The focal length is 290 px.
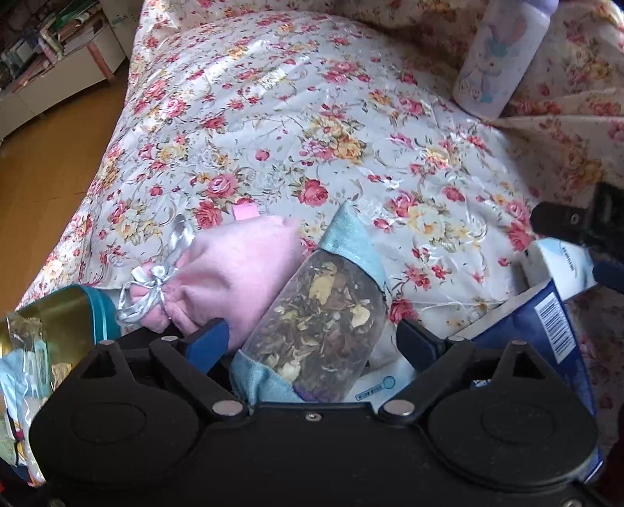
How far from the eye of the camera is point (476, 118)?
0.819 feet

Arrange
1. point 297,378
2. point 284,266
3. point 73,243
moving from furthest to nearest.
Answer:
point 73,243 > point 284,266 > point 297,378

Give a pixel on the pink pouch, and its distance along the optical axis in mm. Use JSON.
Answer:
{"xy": [238, 277], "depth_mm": 140}

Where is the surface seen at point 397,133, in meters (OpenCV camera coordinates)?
(0.076, -0.110, 0.243)

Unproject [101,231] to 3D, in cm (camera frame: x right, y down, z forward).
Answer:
(-21.0, -2.2, 23.1)

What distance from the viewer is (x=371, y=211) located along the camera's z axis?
214 mm

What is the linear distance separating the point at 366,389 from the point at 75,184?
114.1 cm

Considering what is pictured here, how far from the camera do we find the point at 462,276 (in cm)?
19.2

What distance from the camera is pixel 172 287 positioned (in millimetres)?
145

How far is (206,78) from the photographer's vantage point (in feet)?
0.93

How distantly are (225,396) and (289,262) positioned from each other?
96 mm

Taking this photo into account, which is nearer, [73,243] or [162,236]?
[162,236]

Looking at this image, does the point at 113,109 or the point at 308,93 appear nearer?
the point at 308,93

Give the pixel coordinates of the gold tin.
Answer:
(59, 316)

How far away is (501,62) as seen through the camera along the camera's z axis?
18.6 centimetres

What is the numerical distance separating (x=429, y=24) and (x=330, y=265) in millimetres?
381

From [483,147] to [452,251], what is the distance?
124 mm

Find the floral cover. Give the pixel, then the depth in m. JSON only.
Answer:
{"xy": [312, 129], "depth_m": 0.244}

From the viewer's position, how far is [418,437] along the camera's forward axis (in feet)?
0.16

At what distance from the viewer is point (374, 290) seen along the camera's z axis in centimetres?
14.1
